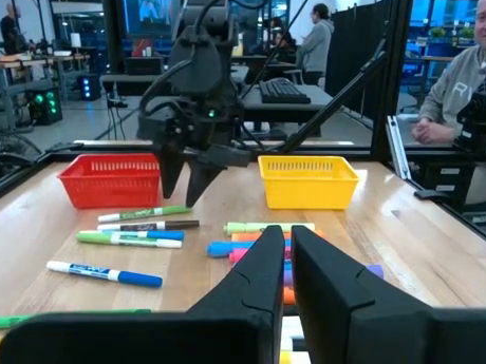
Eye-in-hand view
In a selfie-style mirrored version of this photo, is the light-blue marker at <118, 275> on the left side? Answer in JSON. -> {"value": "no"}
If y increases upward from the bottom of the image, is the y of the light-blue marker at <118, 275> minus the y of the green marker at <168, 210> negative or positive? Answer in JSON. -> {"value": "negative"}
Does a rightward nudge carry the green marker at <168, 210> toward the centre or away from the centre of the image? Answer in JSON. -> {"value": "toward the centre"}
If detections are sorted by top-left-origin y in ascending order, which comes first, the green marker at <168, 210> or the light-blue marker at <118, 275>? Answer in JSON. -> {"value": "the green marker"}
